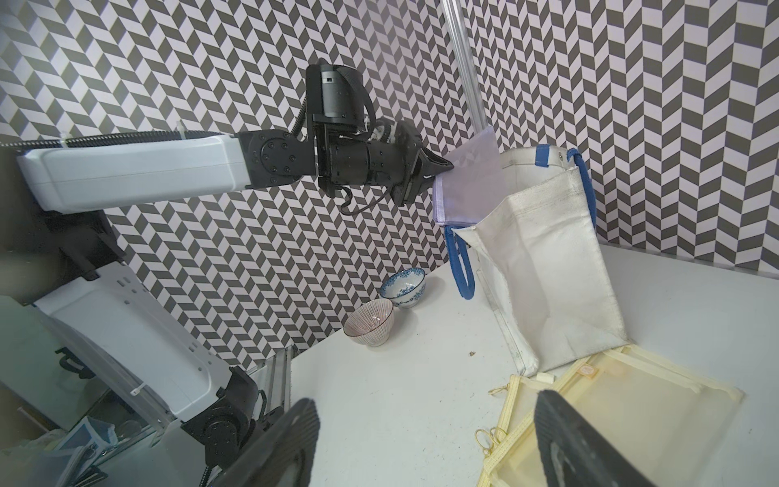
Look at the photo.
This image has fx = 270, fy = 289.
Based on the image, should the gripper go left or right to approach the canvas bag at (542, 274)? right
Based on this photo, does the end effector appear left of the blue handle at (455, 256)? Yes.
